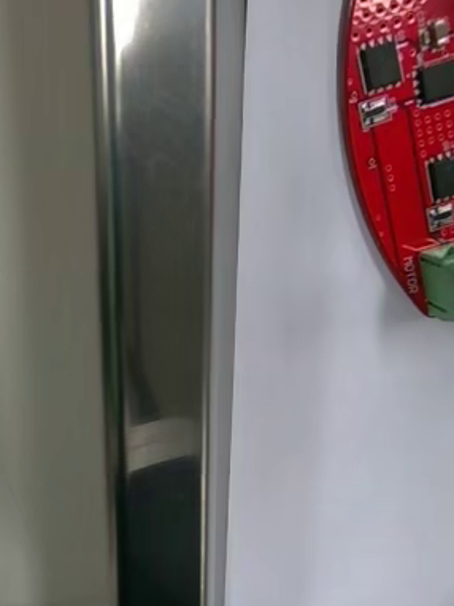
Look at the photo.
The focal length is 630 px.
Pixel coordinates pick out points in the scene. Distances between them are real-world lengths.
<question>How far from the spot at pixel (327, 51) is the spot at pixel (32, 337)? Reply in plain English.</question>
<answer>About 67 mm apart.</answer>
<question>Depth reading at the spot at pixel (400, 218)? Reply in plain English.</question>
<answer>It's 117 mm away.</answer>
<question>Check whether the spot at pixel (327, 51) lies at a greater depth than the spot at pixel (411, 556). Answer yes or no.</question>
<answer>No.</answer>
<question>Could you estimate how far the spot at pixel (375, 187) is from the camera? Reply in plain English.</question>
<answer>114 mm, roughly.</answer>
<question>Tell me if the spot at pixel (32, 337) is beyond 63 mm from the camera. Answer yes or no.</question>
<answer>Yes.</answer>
